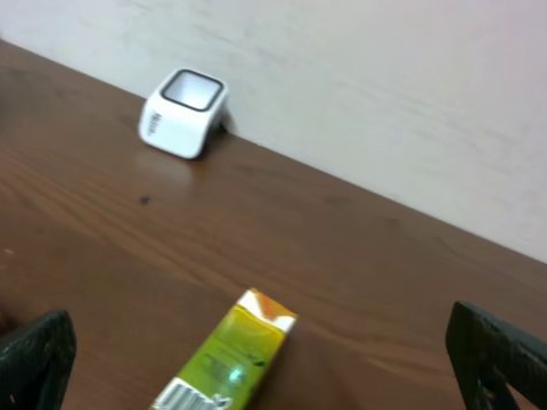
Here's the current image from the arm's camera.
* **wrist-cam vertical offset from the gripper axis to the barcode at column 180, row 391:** 95 mm down
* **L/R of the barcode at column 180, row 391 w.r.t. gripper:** left
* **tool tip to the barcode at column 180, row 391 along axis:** 60 mm
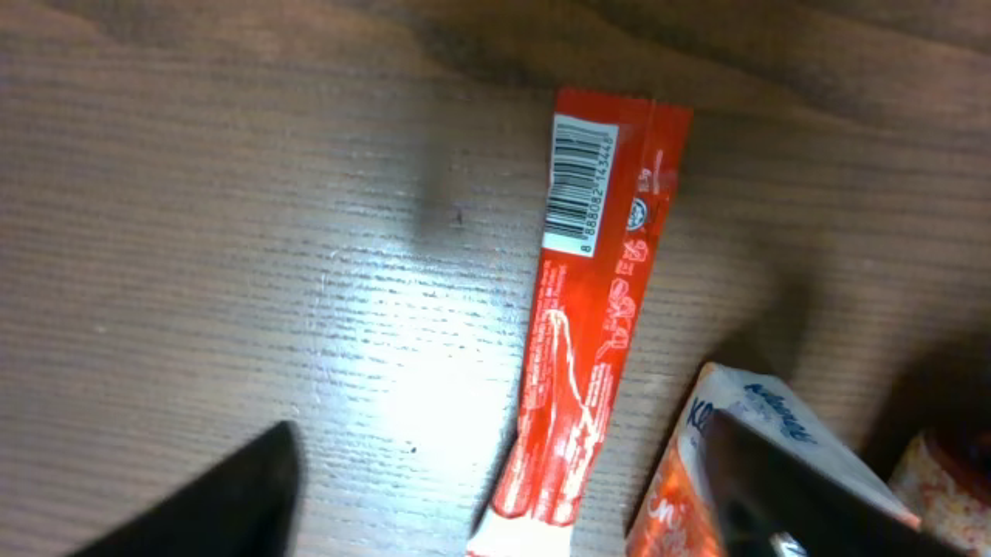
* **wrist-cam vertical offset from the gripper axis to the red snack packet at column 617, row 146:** 49 mm up
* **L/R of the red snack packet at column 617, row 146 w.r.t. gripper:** right
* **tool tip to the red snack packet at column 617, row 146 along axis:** 56 mm
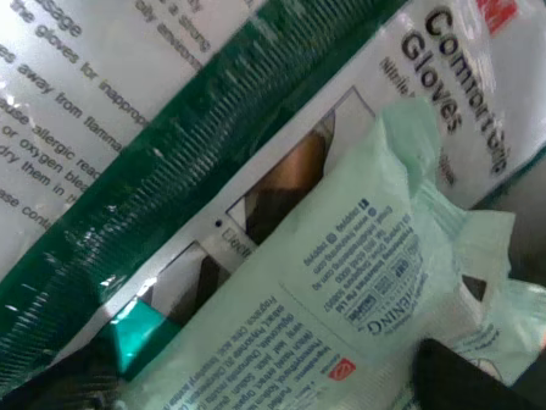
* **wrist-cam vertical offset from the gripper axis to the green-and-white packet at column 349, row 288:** 23 mm up
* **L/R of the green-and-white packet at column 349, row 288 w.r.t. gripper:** right
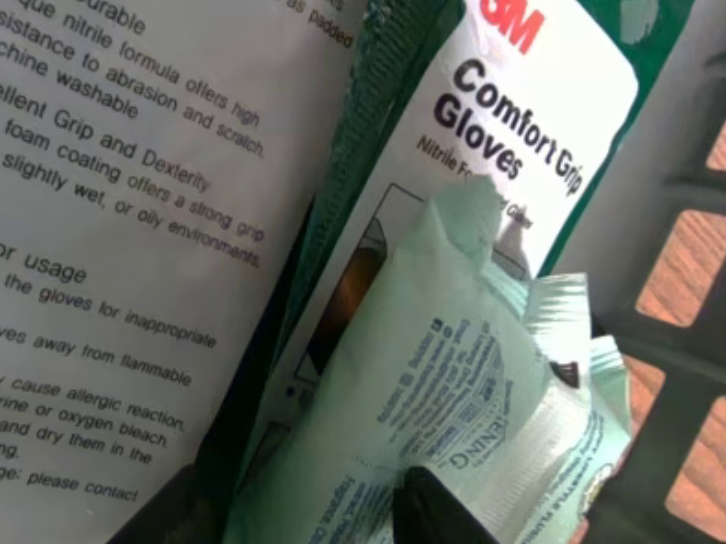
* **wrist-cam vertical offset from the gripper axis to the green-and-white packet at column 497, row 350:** 24 mm up
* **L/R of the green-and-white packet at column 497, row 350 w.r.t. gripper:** right
